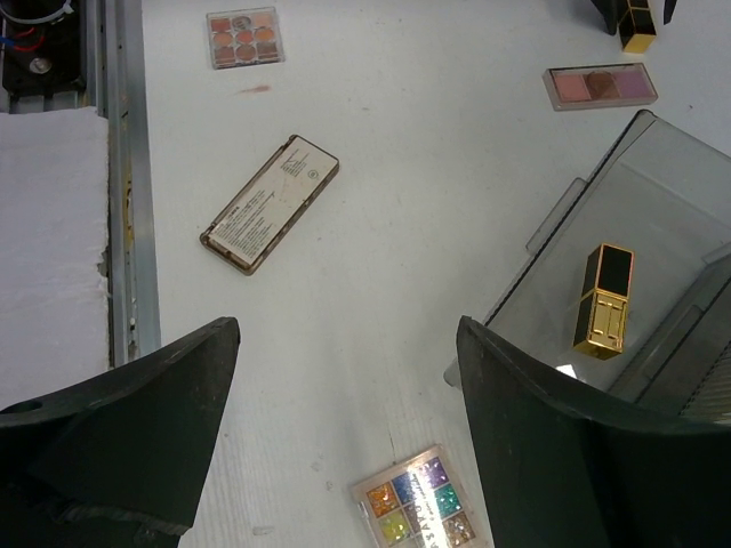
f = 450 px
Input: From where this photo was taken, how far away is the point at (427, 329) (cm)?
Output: 35.3 centimeters
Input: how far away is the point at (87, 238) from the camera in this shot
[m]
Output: 0.364 meters
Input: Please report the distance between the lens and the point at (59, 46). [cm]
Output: 42.9 centimeters
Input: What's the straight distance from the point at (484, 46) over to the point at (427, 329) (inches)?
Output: 12.4 inches
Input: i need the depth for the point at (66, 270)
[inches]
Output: 13.9 inches
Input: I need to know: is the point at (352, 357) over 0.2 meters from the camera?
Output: yes
